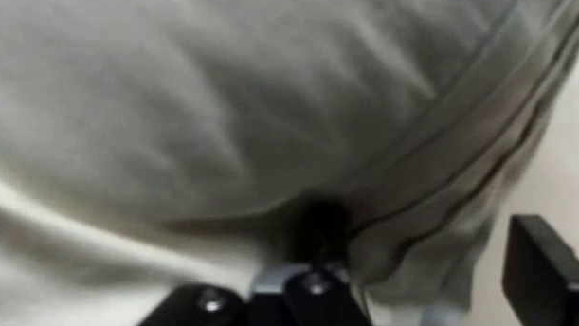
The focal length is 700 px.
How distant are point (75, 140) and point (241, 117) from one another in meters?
0.034

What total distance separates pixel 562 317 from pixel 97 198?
0.097 m

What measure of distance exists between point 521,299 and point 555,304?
2.1cm

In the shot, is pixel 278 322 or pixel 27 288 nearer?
pixel 278 322

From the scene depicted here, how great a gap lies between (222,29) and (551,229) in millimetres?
84

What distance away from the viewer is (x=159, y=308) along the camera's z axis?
0.117m

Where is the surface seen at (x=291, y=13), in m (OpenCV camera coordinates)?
(0.000, -0.029, 0.135)

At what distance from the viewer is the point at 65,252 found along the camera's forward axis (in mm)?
146

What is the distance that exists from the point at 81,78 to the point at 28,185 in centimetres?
2.6

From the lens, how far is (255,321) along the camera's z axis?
12.3 centimetres

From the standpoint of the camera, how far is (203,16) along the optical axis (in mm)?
136

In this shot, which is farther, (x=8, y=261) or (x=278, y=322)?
(x=8, y=261)

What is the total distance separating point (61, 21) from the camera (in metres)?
0.137

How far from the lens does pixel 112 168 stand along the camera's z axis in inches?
5.69

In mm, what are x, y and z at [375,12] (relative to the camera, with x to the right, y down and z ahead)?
(17, -29, 136)

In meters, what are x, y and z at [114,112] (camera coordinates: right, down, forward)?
(-0.035, -0.010, 0.141)

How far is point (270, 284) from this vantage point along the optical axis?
0.133 meters

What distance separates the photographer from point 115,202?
148 millimetres

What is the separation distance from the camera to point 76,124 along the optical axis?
0.464ft

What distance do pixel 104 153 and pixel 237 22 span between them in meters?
0.039
